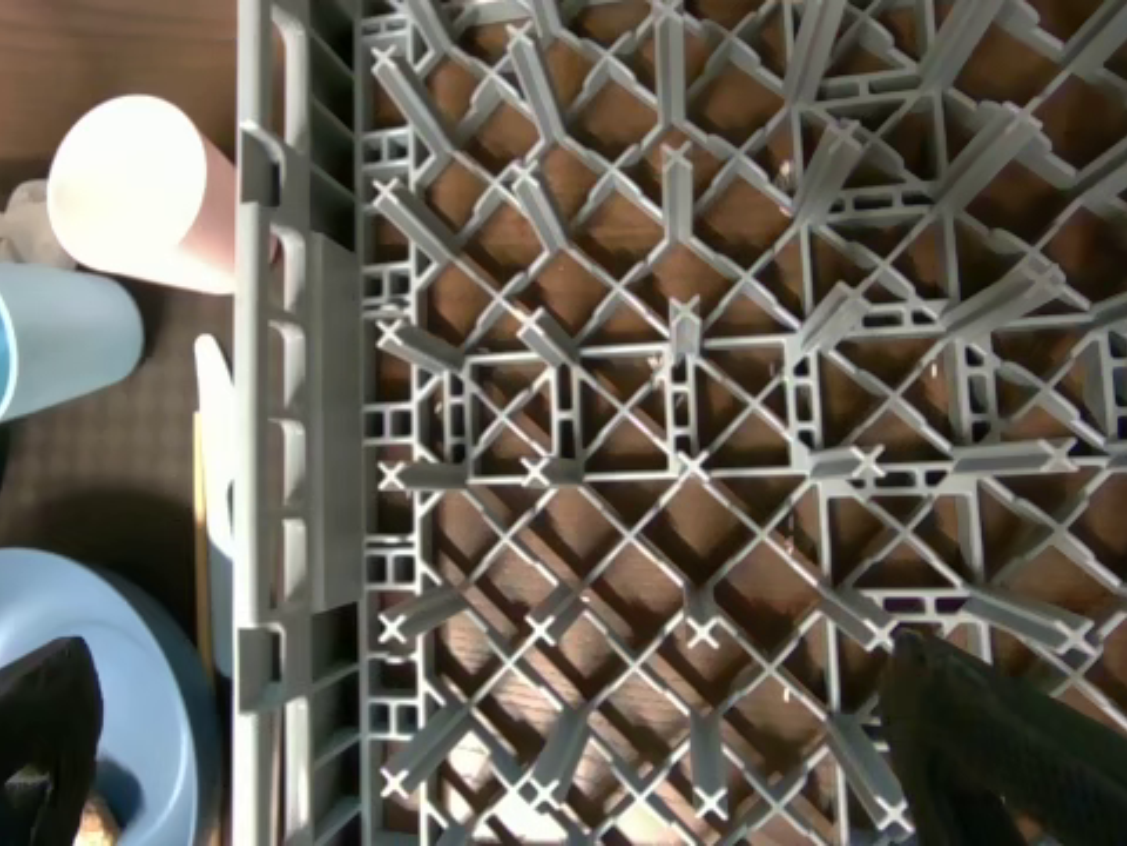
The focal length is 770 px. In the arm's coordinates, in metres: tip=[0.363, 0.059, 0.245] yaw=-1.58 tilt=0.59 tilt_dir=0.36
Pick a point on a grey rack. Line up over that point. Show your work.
Grey rack: pixel (353, 713)
Going straight down, the gripper lands at: (631, 563)
Gap right in the picture ≈ -0.127 m
Gap up in the picture ≈ -0.070 m
Picture right, in the arm's axes = (cos(yaw), sin(yaw)) = (cos(-1.58), sin(-1.58)) = (-0.009, -1.000)
Picture up, in the arm's axes = (-sin(yaw), cos(yaw)) = (1.000, -0.009)
Move = gap right · picture right + gap up · picture up = -0.127 · (-0.009, -1.000) + (-0.070) · (1.000, -0.009) = (-0.069, 0.128) m
New position = tip + move = (0.363, 0.059) + (-0.069, 0.128) = (0.294, 0.187) m
Distance to move = √((-0.069)² + 0.128²) = 0.145 m
Lined up already (within 0.02 m)? 0.145 ≥ 0.02, so no
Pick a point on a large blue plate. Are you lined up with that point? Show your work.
Large blue plate: pixel (15, 598)
Going straight down, the gripper lands at: (631, 563)
Gap right in the picture ≈ -0.307 m
Gap up in the picture ≈ -0.023 m
Picture right, in the arm's axes = (cos(yaw), sin(yaw)) = (cos(-1.58), sin(-1.58)) = (-0.009, -1.000)
Picture up, in the arm's axes = (-sin(yaw), cos(yaw)) = (1.000, -0.009)
Move = gap right · picture right + gap up · picture up = -0.307 · (-0.009, -1.000) + (-0.023) · (1.000, -0.009) = (-0.020, 0.307) m
New position = tip + move = (0.363, 0.059) + (-0.020, 0.307) = (0.343, 0.366) m
Distance to move = √((-0.020)² + 0.307²) = 0.308 m
Lined up (within 0.02 m)? 0.308 ≥ 0.02, so no
